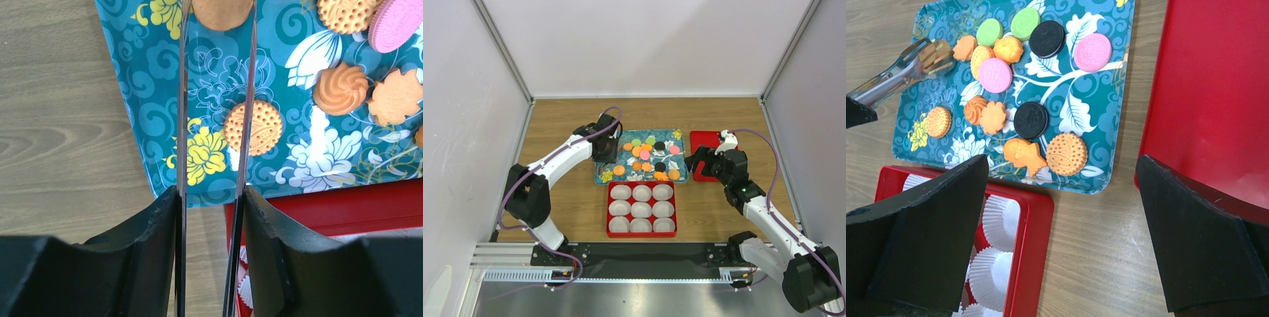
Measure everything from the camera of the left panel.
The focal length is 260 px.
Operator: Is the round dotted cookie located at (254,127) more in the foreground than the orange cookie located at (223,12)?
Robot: No.
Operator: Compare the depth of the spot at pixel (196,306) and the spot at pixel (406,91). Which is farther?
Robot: Of the spot at pixel (196,306) and the spot at pixel (406,91), the one with the larger depth is the spot at pixel (196,306).
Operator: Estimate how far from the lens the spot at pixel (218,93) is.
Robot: The camera is separated from the spot at pixel (218,93) by 0.212m.
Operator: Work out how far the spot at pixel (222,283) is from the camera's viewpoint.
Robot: Measured from the camera, the spot at pixel (222,283) is 0.306m away.
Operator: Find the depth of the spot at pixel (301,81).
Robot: The depth of the spot at pixel (301,81) is 0.208m.
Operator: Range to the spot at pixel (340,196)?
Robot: From the lens, the spot at pixel (340,196) is about 0.226m away.
